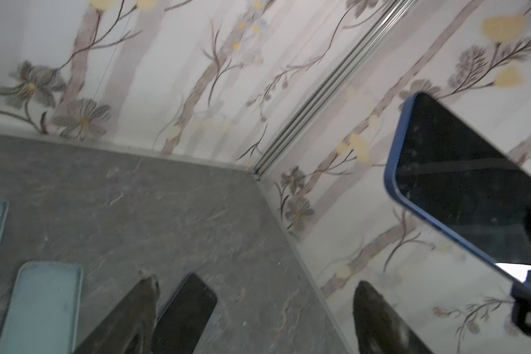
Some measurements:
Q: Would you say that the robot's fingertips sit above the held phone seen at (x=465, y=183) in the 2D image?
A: No.
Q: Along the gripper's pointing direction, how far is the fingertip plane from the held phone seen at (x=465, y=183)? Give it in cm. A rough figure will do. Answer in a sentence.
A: For the fingertips to be even with the held phone seen at (x=465, y=183), the arm must advance 7 cm.
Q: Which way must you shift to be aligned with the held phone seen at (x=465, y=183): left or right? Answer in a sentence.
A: To reach the held phone seen at (x=465, y=183), the hand has to go right.
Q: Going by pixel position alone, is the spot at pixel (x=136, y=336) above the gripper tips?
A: No.
